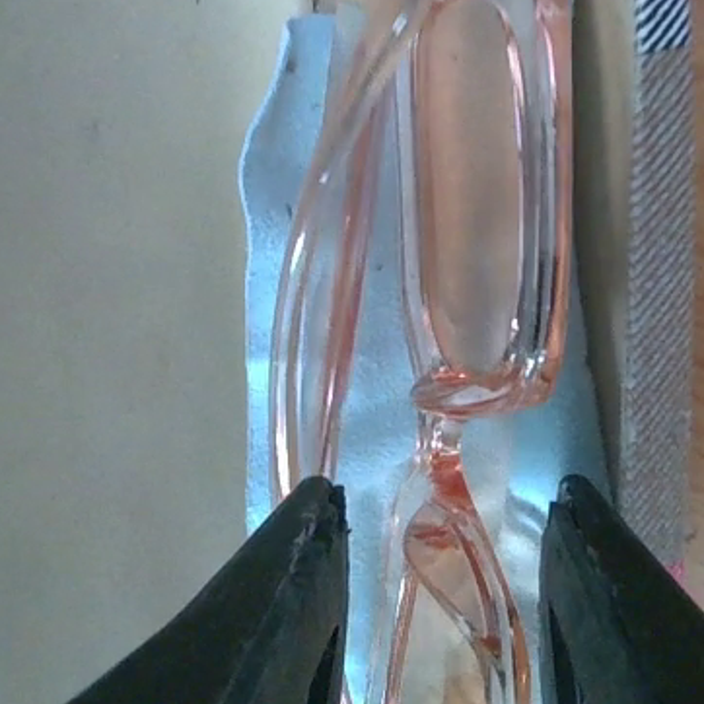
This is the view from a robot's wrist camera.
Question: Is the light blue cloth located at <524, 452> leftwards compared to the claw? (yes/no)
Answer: No.

